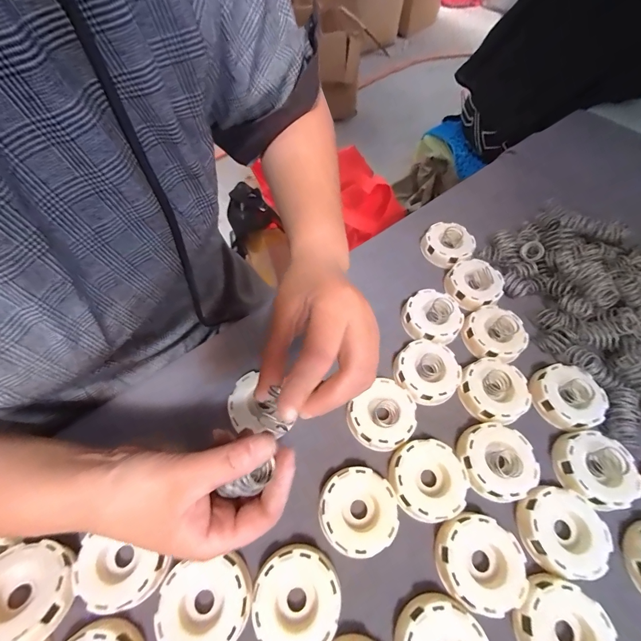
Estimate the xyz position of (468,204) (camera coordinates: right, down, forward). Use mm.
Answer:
(267, -209, 590)

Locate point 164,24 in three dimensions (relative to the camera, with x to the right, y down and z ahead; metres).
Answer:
(-0.084, -0.158, 0.175)

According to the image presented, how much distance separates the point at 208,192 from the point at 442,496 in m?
0.315

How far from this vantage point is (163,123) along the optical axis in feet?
0.623

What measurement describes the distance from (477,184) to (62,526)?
68.3 cm

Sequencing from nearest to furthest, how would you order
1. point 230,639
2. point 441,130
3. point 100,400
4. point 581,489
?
point 230,639 → point 581,489 → point 100,400 → point 441,130

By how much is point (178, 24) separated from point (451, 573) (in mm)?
407

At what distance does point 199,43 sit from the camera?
0.184 meters

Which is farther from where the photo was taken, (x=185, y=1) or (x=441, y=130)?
(x=441, y=130)

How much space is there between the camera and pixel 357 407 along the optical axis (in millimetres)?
317

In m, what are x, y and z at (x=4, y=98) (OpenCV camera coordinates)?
(-0.139, -0.097, 0.143)

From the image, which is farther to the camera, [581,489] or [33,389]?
[581,489]

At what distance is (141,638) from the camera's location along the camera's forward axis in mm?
242

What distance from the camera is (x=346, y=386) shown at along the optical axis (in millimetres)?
177

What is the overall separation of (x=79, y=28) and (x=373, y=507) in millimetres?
342

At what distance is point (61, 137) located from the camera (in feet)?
0.525

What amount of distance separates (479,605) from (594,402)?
220 mm

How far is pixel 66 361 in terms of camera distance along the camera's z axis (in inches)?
8.33

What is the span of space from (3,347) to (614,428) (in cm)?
49.8

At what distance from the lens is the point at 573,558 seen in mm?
263

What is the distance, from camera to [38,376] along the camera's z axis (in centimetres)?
20.3

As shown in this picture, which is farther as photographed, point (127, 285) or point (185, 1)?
point (127, 285)

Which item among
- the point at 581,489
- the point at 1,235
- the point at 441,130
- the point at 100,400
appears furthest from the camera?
the point at 441,130
